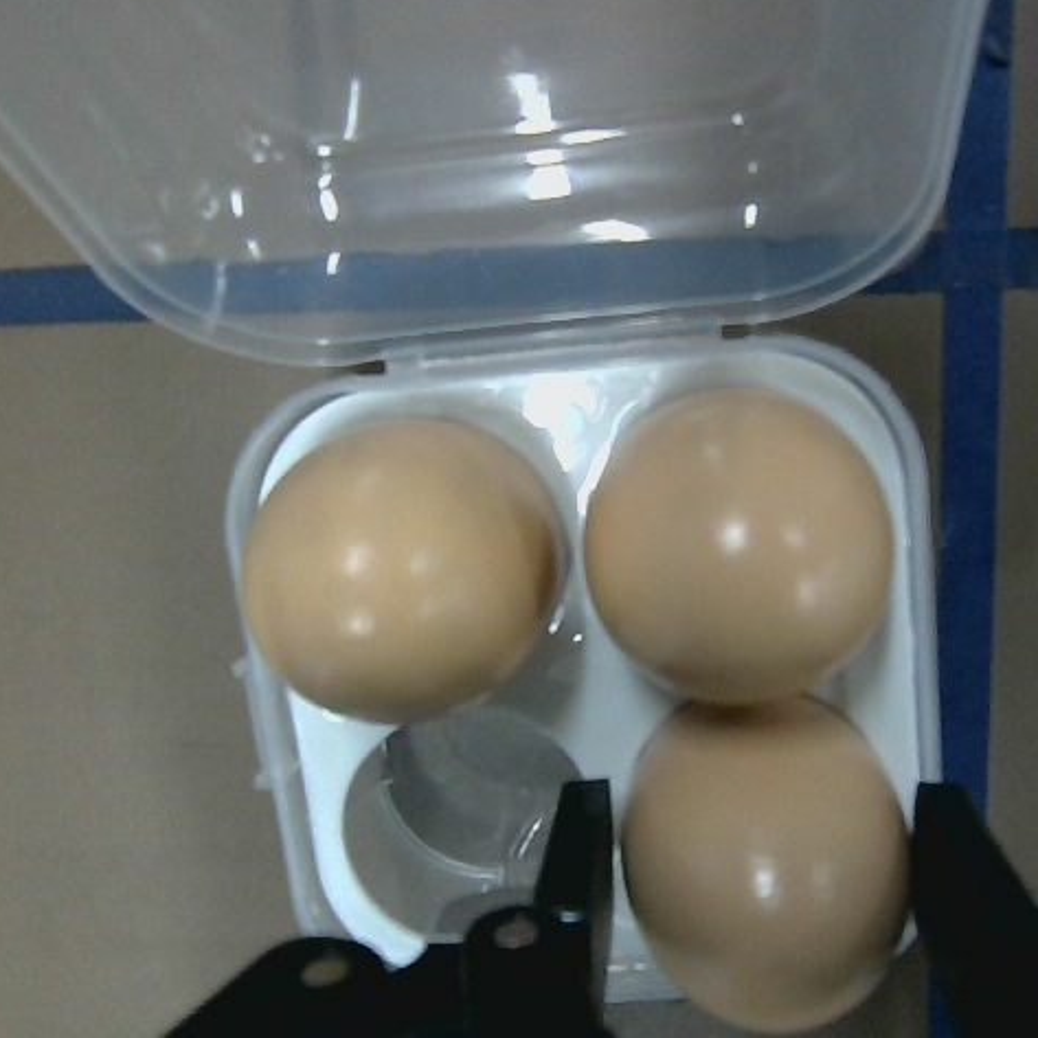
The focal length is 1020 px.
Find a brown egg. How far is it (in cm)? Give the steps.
Pixel: (400, 565)
Edge pixels: (242, 570), (558, 570)
Size in the image = 558 − 242 = 316 px
Physical size ≈ 4.0 cm
Distance = focal length × physical size / size in the image = 1020 × 4.0 / 316 = 12.9 cm
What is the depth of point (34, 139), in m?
0.169
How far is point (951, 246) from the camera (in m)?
0.169
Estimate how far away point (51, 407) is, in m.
0.178
